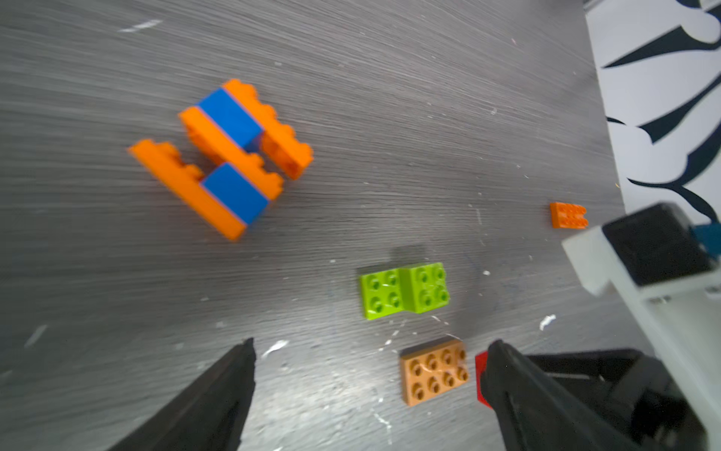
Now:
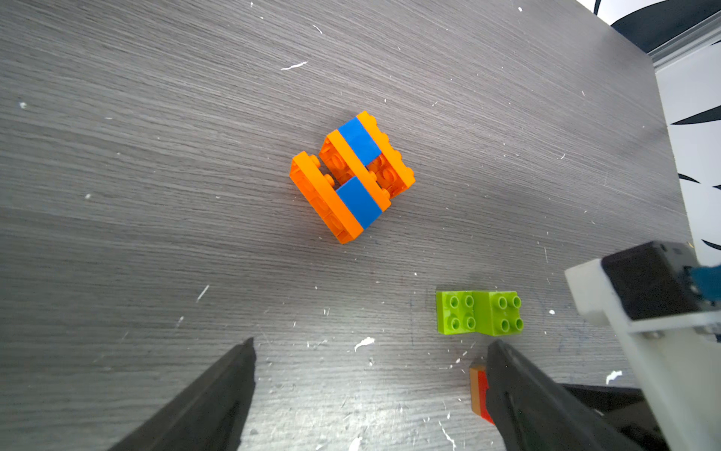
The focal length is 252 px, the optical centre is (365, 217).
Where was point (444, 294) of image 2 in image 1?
[365, 278]
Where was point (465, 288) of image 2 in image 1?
[391, 266]
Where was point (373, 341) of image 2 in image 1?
[286, 343]
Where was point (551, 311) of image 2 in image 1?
[485, 272]
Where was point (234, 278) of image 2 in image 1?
[83, 309]
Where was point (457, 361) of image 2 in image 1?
[388, 342]
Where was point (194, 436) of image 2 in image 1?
on the gripper
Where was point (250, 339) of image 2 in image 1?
[118, 377]
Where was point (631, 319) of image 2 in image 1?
moved
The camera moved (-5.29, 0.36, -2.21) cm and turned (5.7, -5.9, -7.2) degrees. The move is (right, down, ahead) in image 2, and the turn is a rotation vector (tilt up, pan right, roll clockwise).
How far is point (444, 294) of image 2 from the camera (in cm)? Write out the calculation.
Match in image 1: (365, 278)
Lens distortion: small
Without the rotation = (365, 278) rotated by (-5.7, 5.9, 7.2) degrees = (382, 307)
Disparity in x = 382 − 444 = -62 px
Pixels from centre = 382 − 365 = 17 px
Depth = (focal length × move right − pixels from centre × move ahead) / disparity = (252 × (-5.29) − 17 × (-2.21)) / (-62) = (-1333.08 − (-37.57)) / (-62) = -1295.51 / (-62) = 20.9 cm
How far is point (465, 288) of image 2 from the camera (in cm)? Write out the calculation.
Match in image 1: (391, 266)
Lens distortion: small
Without the rotation = (391, 266) rotated by (-5.7, 5.9, 7.2) degrees = (410, 298)
Disparity in x = 410 − 465 = -55 px
Pixels from centre = 410 − 365 = 45 px
Depth = (focal length × move right − pixels from centre × move ahead) / disparity = (252 × (-5.29) − 45 × (-2.21)) / (-55) = (-1333.08 − (-99.45)) / (-55) = -1233.63 / (-55) = 22.4 cm
